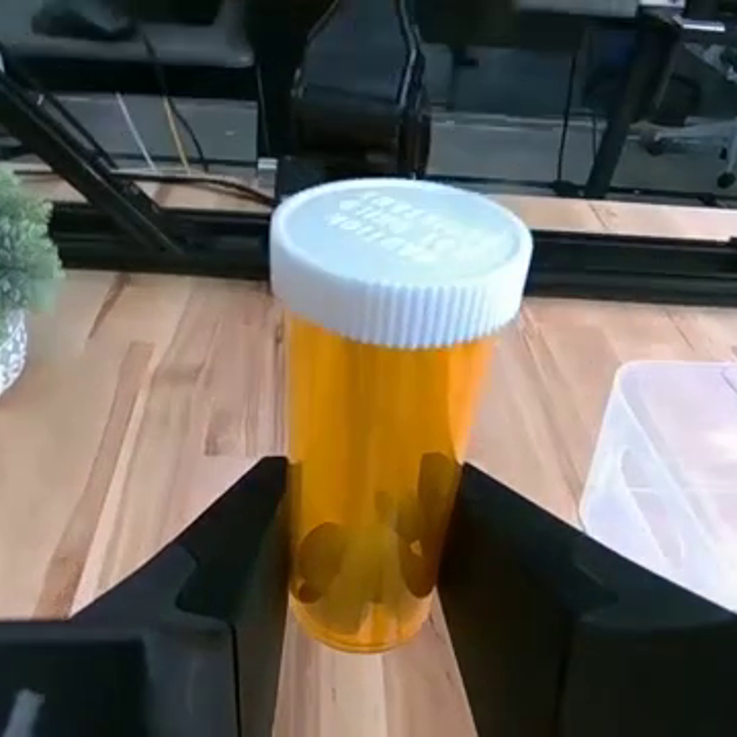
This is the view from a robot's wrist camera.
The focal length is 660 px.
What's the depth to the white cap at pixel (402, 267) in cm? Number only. 6.9
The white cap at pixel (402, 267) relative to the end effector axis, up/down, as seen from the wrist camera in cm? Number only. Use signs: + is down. -4.1
